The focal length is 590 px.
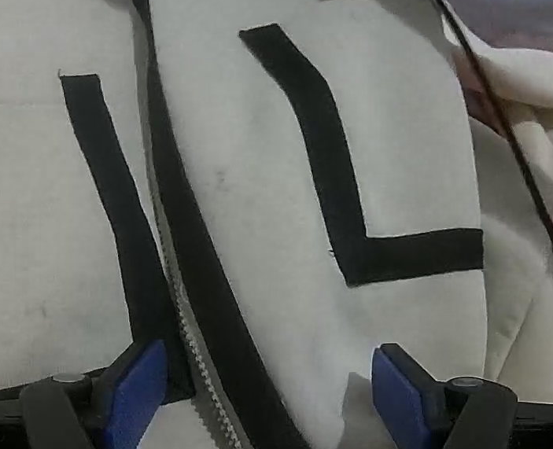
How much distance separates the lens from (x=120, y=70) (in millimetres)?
209

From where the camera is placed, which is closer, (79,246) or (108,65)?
(79,246)

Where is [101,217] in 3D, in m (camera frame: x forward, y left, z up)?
(0.165, 0.050, 0.002)

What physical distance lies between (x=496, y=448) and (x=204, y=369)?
9.0cm

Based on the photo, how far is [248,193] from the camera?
172 millimetres

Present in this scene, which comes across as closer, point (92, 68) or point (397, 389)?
point (397, 389)

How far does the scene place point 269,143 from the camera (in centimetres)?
18.2

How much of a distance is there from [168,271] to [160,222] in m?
0.016

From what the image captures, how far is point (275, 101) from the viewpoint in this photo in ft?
0.626

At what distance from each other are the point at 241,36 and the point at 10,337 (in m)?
0.130

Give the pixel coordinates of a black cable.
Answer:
(513, 141)

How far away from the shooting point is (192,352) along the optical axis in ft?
0.502

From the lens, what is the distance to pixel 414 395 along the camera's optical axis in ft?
0.344

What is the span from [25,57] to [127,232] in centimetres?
7.8

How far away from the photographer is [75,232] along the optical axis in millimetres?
157

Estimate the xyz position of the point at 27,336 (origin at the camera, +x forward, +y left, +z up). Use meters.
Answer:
(0.131, 0.060, -0.027)

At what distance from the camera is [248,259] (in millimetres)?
162

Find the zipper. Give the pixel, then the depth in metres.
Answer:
[194, 347], 0.154 metres
